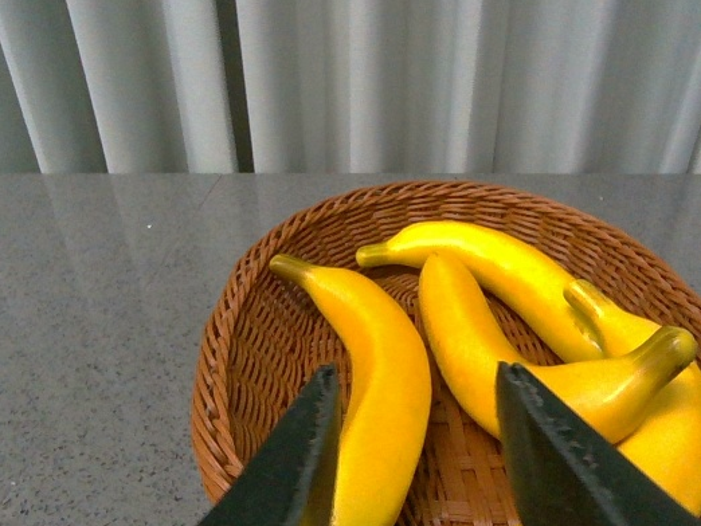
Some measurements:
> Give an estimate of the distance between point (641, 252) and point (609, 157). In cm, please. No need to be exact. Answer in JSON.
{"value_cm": 36}
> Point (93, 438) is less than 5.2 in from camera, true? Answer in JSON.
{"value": false}
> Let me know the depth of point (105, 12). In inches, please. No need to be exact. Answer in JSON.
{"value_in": 22}
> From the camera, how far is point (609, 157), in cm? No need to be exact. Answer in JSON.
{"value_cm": 64}
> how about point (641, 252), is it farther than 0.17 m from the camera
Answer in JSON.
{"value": true}
